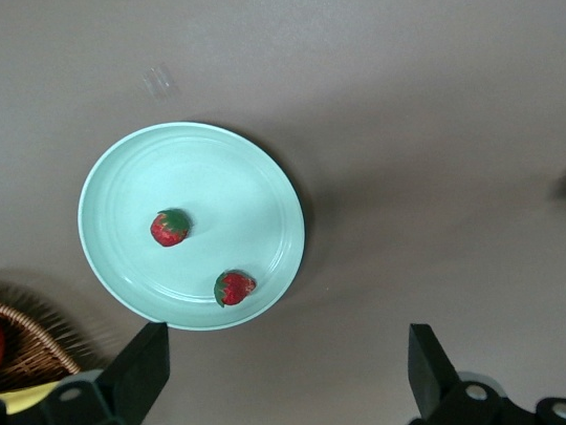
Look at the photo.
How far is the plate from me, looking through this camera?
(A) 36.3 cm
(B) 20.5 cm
(A)
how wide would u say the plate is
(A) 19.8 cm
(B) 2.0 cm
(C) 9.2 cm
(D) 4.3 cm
(A)
